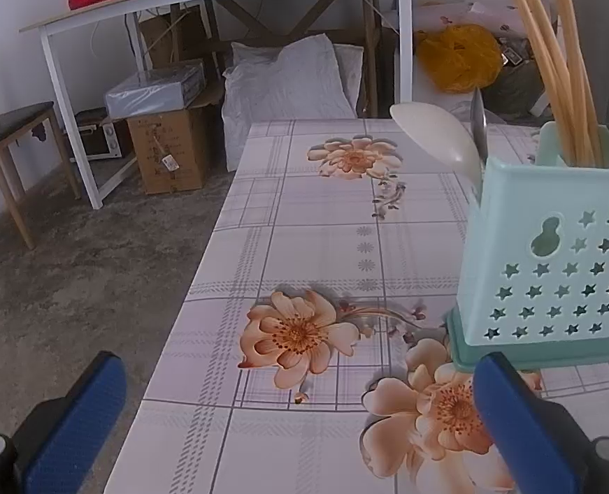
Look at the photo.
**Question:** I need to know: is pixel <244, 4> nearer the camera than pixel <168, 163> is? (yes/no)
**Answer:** No

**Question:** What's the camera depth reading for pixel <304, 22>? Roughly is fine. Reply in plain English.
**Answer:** Maybe 1724 millimeters.

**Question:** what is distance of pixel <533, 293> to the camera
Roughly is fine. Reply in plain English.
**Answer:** Roughly 212 millimeters.

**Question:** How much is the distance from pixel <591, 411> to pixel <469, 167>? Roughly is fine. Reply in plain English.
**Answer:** roughly 170 millimeters

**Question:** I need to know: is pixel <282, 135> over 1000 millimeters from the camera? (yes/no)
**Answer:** No

